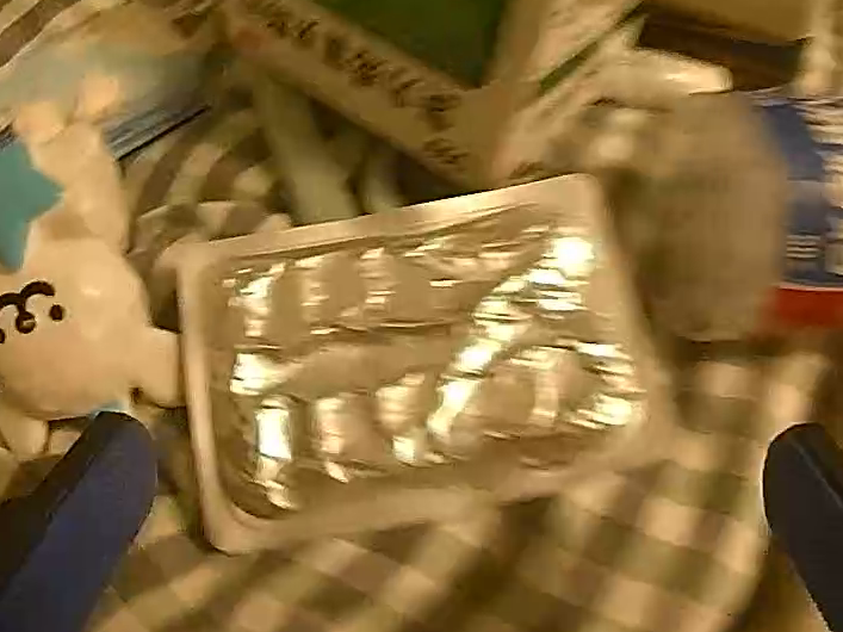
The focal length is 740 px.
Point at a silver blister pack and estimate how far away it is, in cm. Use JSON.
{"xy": [433, 359], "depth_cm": 14.5}
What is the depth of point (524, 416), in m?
0.14
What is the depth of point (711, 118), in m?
0.16
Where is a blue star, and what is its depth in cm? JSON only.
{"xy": [1, 192], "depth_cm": 13.8}
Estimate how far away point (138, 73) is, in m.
0.19
